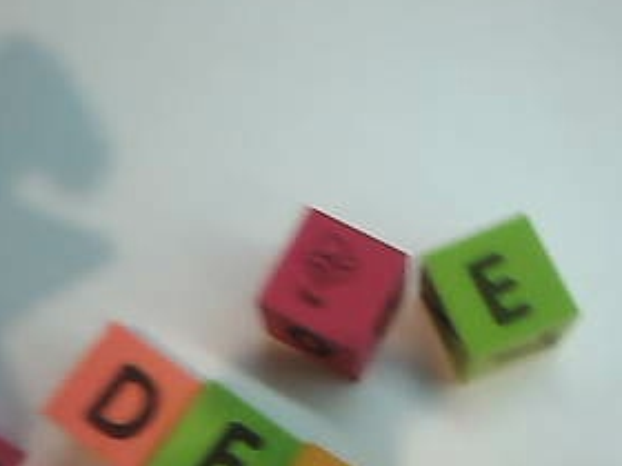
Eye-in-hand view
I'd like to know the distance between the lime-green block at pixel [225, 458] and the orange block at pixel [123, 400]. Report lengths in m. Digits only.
0.05
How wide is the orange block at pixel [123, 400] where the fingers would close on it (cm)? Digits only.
5
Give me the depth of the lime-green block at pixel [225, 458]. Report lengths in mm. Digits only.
417
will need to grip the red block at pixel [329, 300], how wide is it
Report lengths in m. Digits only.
0.05
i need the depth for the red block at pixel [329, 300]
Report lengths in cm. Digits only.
43
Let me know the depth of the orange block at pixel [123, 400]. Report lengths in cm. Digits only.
43
